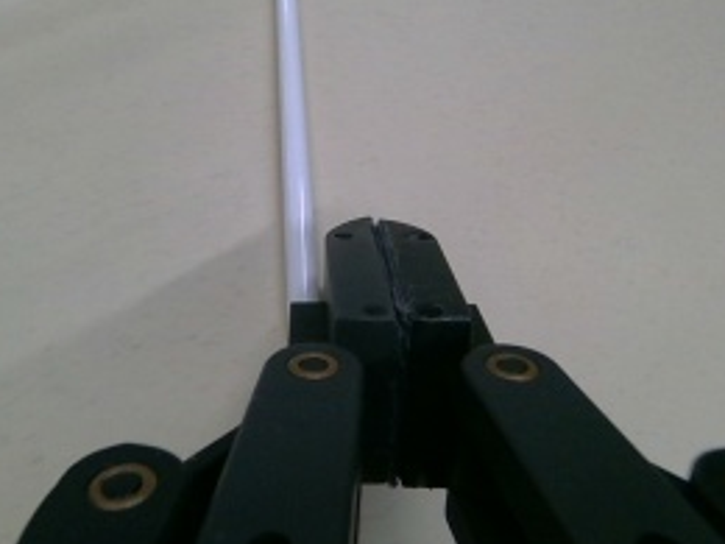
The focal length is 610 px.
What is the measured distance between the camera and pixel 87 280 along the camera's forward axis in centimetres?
9.9

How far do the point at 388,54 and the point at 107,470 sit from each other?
109mm

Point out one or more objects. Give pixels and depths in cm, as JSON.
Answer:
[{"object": "chopstick", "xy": [291, 138], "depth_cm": 12.0}]

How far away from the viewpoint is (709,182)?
153 millimetres

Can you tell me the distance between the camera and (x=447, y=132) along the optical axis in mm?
134

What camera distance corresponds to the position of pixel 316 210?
11.7cm

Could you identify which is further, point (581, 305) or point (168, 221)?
point (581, 305)

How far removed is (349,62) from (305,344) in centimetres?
7.9

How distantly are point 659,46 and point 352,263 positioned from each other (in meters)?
0.125

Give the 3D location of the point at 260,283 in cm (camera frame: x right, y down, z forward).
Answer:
(-1.9, 0.2, 10.9)

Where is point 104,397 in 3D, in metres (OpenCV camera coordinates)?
(-0.041, 0.020, 0.094)

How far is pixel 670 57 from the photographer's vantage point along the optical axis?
165mm

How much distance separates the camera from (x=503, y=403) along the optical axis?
0.068 metres

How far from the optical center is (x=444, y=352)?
7.9 cm

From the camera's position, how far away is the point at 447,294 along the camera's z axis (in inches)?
3.28

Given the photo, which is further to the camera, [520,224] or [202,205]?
[520,224]

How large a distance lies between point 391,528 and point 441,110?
86 millimetres

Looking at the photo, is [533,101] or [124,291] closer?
[124,291]
